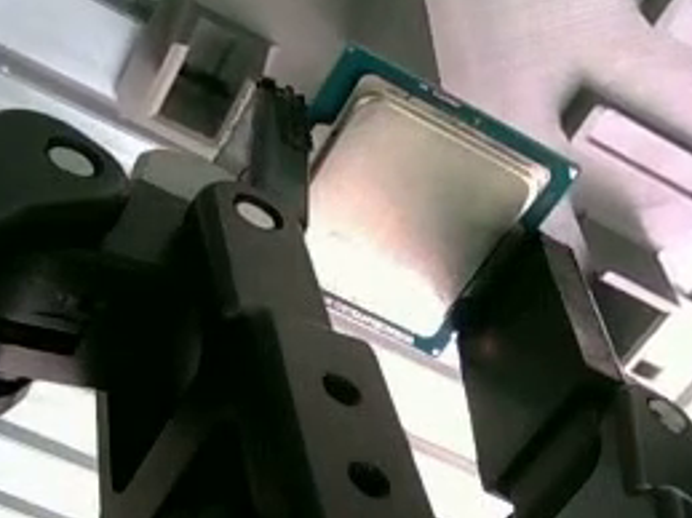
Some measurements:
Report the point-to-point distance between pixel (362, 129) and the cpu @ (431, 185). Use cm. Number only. 1.3
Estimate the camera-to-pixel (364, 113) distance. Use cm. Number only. 14.7
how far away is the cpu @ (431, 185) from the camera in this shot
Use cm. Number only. 15.1
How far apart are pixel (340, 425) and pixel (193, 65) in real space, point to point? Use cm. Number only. 28.4
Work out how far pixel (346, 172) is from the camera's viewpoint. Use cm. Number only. 15.0
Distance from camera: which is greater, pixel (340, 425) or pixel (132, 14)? pixel (132, 14)
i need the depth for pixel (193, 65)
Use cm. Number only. 35.5
